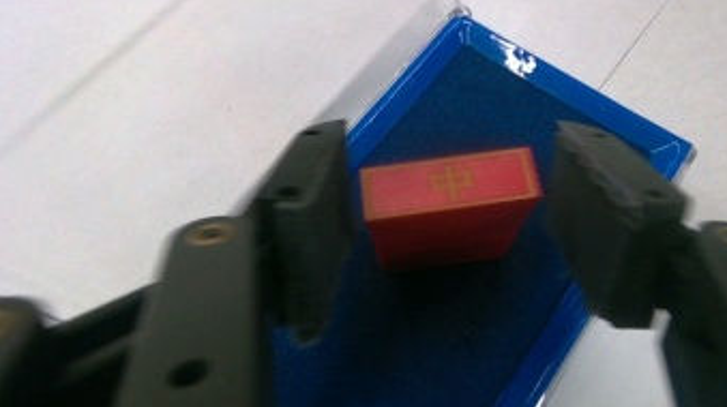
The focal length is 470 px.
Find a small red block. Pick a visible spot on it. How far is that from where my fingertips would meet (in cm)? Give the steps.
Where the fingertips would meet: at (438, 181), depth ≈ 10.8 cm
Small red block: at (451, 206), depth ≈ 8.4 cm
Forward = object depth - fingertip depth = 8.4 - 10.8 = -2.4 cm
Right of the fingertips ≈ 0.1 cm
Down from the fingertips ≈ 0.6 cm
Straight-line distance = √(forward² + right² + down²) = √((-2.4)² + 0.1² + 0.6²) = 2.5 cm
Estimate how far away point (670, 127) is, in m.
0.153
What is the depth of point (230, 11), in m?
0.172
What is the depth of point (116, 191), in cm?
14.7
